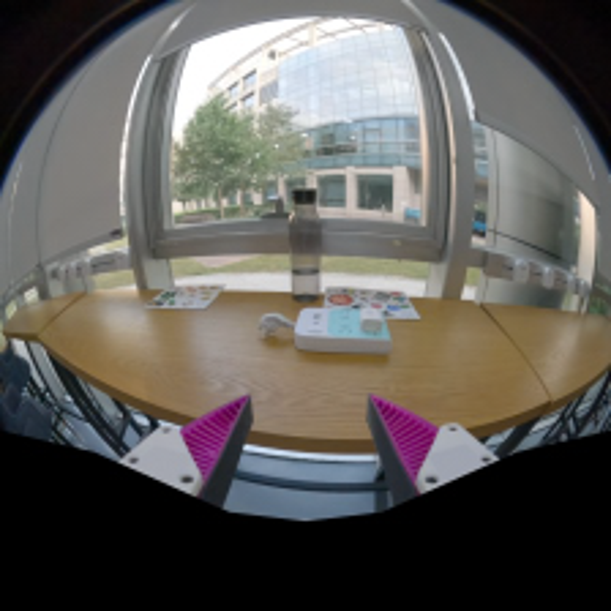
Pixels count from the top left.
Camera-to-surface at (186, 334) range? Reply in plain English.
Around 17.0 in.

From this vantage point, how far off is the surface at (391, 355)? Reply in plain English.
Its depth is about 14.4 in.

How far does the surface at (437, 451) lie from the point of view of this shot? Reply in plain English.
It's roughly 2.9 in from the lens.

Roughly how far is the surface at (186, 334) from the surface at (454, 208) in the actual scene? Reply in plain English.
~26.7 in

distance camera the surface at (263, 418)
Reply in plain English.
Somewhere near 10.3 in.

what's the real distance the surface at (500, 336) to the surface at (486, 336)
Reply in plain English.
My estimate is 1.8 in.

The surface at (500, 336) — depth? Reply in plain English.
15.1 in from the camera.

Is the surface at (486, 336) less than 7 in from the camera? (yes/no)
no

